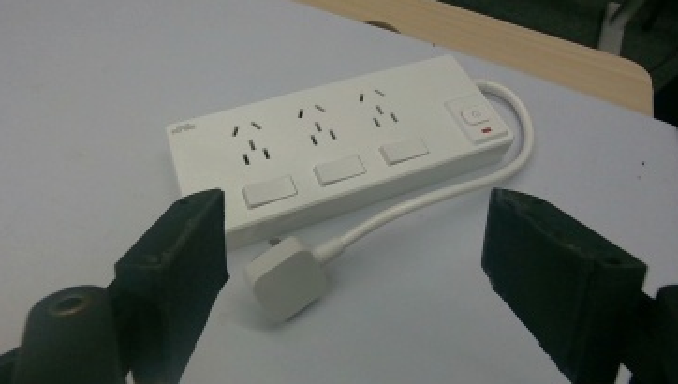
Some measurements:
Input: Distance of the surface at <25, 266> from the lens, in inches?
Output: Roughly 8.8 inches from the viewpoint.
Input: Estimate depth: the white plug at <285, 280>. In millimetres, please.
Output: 204 millimetres from the camera.
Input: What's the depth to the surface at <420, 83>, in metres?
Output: I'd say 0.290 metres.
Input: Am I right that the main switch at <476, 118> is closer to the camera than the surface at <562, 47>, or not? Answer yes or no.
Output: Yes
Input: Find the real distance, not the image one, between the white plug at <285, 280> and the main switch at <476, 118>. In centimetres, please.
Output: Roughly 16.5 centimetres.
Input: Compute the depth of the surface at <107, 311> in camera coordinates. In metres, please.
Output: 0.061 metres, roughly.
